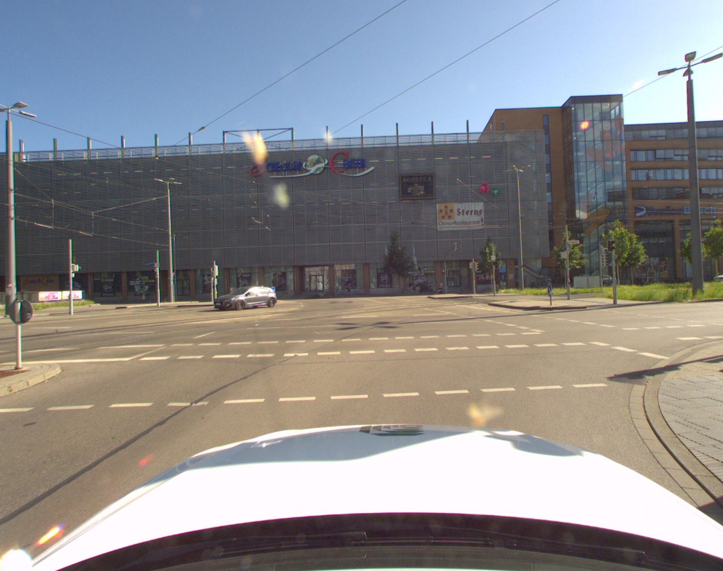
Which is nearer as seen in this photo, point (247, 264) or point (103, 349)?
point (103, 349)

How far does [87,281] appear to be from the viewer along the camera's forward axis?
6232 centimetres

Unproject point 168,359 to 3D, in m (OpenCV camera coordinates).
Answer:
(-3.81, 1.44, 8.01)

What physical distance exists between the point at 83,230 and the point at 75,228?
4.82ft

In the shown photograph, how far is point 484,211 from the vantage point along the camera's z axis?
5621 cm

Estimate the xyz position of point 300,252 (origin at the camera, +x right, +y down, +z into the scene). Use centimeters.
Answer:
(-903, -492, 5875)

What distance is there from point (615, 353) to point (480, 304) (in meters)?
13.7

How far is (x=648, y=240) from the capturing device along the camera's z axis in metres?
60.1

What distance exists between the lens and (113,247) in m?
61.8

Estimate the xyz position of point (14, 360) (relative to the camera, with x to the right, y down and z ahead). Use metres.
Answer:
(-7.09, 1.51, 8.49)

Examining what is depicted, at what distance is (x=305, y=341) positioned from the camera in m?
9.79

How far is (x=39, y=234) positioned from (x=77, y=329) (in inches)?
2440

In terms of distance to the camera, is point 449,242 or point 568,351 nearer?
point 568,351

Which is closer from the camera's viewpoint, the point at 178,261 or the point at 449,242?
the point at 449,242

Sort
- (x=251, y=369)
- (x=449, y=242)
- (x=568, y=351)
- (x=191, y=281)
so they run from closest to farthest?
(x=251, y=369) < (x=568, y=351) < (x=449, y=242) < (x=191, y=281)

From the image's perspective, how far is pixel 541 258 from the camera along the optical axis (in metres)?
58.7

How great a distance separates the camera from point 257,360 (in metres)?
7.72

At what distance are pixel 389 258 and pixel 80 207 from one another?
48.6m

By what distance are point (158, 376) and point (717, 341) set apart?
1141 cm

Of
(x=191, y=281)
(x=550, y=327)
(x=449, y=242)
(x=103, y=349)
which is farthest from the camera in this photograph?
(x=191, y=281)

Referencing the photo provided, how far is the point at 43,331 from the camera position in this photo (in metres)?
14.7

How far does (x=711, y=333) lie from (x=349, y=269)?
5063 centimetres

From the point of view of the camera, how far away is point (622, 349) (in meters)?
7.66
